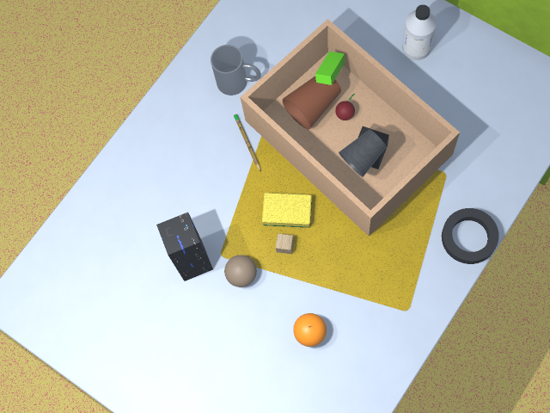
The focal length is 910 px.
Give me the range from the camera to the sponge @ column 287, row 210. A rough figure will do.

192 cm

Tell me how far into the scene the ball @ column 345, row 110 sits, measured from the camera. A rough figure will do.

196 cm

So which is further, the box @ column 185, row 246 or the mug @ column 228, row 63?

the mug

